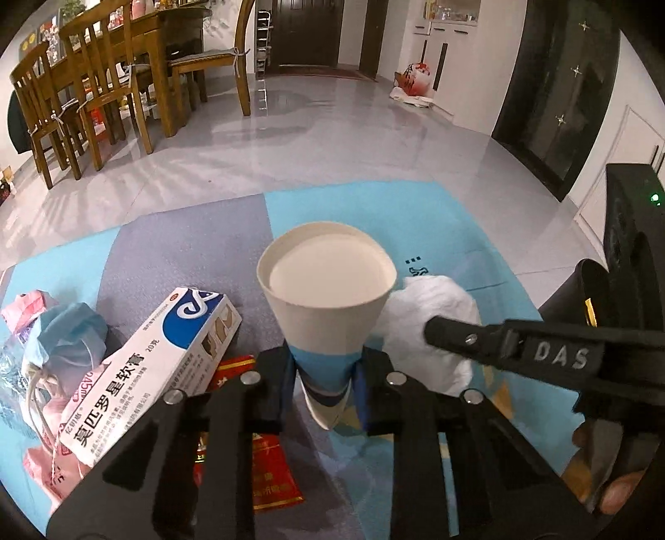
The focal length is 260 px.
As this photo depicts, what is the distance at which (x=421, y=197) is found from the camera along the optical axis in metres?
0.304

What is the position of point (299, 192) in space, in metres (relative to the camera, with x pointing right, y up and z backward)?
(-0.029, 0.088, -0.283)

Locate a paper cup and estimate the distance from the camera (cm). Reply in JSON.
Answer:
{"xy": [326, 290], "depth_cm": 8.6}

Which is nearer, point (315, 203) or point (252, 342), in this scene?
point (252, 342)

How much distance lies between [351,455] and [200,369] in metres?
0.108

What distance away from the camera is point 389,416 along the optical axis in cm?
6.9

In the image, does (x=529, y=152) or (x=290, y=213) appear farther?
(x=529, y=152)

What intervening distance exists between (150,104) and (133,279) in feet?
8.410

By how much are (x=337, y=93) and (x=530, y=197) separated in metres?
1.740

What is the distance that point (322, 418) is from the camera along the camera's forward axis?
0.119m

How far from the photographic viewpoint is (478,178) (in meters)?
1.094

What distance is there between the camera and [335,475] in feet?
0.401

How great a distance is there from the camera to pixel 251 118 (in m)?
1.318

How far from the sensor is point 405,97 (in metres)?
1.936

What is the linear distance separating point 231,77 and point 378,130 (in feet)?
6.470

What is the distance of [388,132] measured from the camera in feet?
4.313

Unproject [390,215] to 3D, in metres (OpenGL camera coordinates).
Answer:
(0.073, 0.059, -0.272)

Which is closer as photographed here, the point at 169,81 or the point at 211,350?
the point at 211,350
